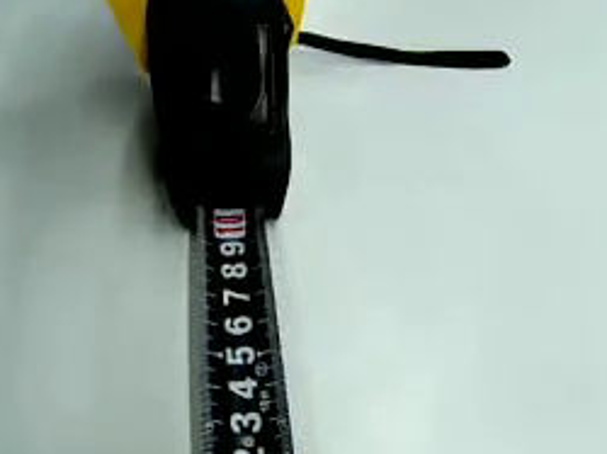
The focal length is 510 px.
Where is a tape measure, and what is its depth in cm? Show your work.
Position in the image: (236, 348)
Endpoints: (195, 379), (283, 374)
Apparent span = sqrt((283 - 195)**2 + (379 - 374)**2) = 88 px
Real span ~ 2.4 cm
Distance from the camera = focal length * real span / apparent span = 510 * 2.4 / 88 = 13.9 cm
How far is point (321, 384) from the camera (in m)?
0.152
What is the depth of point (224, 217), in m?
0.177
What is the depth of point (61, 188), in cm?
21.0
